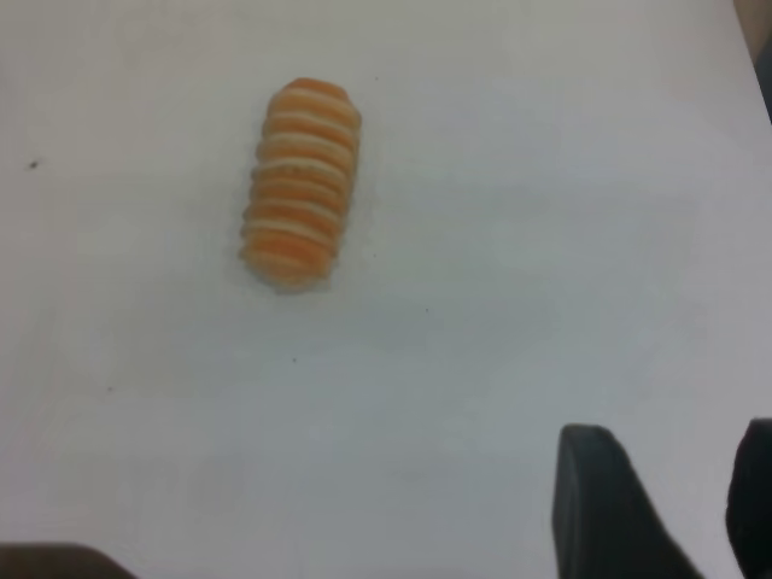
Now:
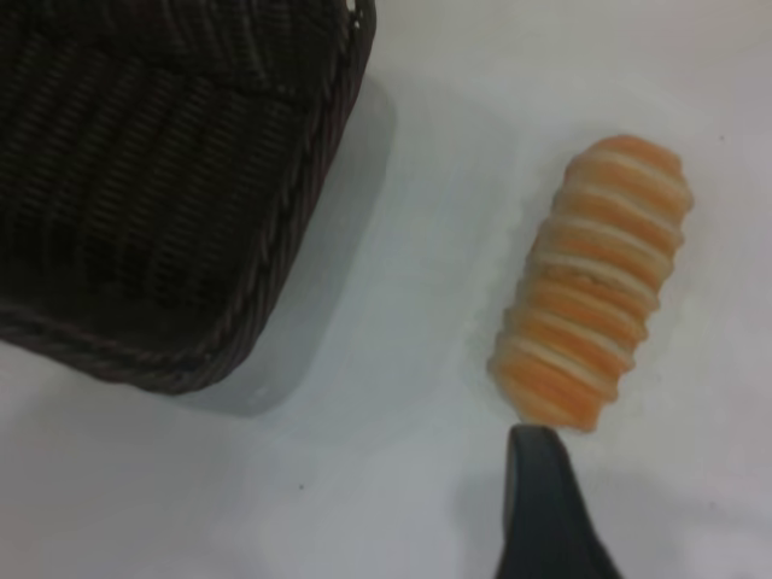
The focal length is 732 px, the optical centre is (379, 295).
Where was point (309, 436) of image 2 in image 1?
[110, 349]
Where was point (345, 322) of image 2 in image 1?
[124, 260]
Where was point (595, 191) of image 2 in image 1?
[287, 115]
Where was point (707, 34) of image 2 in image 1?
[352, 17]
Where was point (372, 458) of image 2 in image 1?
[167, 351]
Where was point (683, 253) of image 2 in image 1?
[369, 157]
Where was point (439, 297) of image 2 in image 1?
[197, 225]
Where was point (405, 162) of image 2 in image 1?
[149, 138]
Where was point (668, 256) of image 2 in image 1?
[349, 149]
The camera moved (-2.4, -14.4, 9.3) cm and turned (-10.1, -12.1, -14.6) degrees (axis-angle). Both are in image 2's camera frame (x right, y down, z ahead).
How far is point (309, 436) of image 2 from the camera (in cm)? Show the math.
Same point in image 1: (110, 349)
Lens distortion: small
With the camera's turn undone = (110, 349) rotated by (10.1, 12.1, 14.6) degrees = (284, 173)
Shift in y = 173 - 436 = -263 px
Pixels from centre = 173 - 295 = -122 px
Depth = (focal length × move down - pixels from centre × move ahead) / shift = (732 × (-14.4) - (-122) × 9.3) / (-263) = (-10540.8 - (-1134.6)) / (-263) = -9406.2 / (-263) = 35.8 cm
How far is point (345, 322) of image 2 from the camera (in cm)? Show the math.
Same point in image 1: (124, 260)
Lens distortion: small
With the camera's turn undone = (124, 260) rotated by (10.1, 12.1, 14.6) degrees = (314, 90)
Shift in y = 90 - 322 = -232 px
Pixels from centre = 90 - 295 = -205 px
Depth = (focal length × move down - pixels from centre × move ahead) / shift = (732 × (-14.4) - (-205) × 9.3) / (-232) = (-10540.8 - (-1906.5)) / (-232) = -8634.3 / (-232) = 37.2 cm
